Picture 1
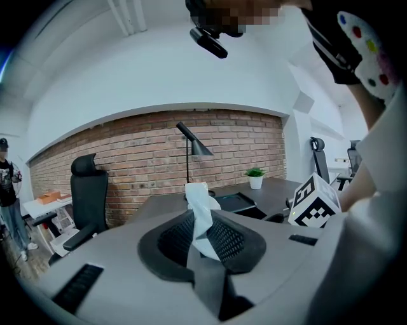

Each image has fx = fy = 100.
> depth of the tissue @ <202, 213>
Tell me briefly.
Around 101 millimeters.
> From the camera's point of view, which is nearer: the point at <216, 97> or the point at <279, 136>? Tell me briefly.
The point at <216, 97> is nearer the lens.
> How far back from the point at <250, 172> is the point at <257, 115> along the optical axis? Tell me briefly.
Depth difference is 206 millimeters.
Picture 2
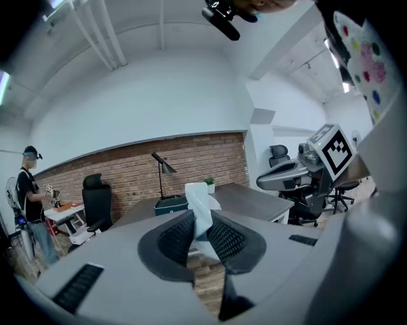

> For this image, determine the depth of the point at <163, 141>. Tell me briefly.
That's 1101 millimeters.
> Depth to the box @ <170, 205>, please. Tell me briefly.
I'd say 645 millimeters.
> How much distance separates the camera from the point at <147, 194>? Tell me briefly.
Maybe 1035 millimeters.
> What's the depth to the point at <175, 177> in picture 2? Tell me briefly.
1117 millimeters from the camera.
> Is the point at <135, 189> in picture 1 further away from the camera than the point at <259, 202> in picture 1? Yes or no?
yes
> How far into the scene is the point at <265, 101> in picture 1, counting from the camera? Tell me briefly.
Close to 736 millimeters.
